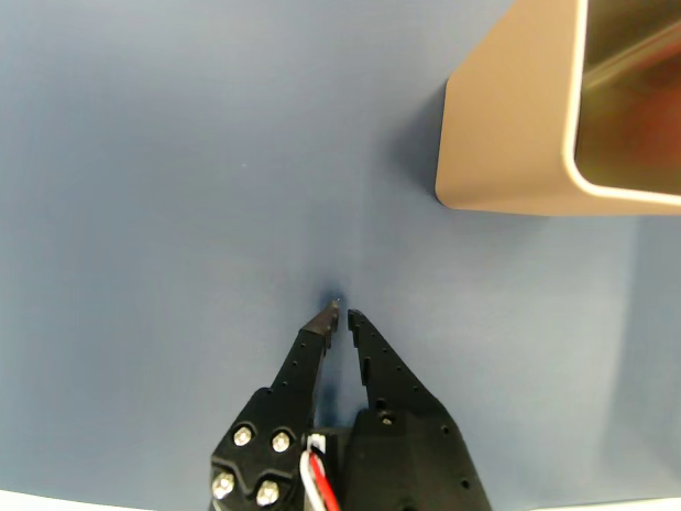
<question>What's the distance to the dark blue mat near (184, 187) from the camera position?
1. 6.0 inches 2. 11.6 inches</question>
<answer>1</answer>
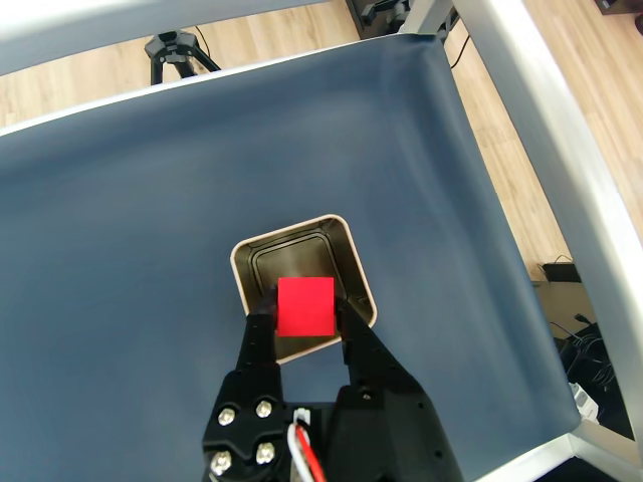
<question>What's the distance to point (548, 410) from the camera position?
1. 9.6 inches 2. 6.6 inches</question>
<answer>1</answer>
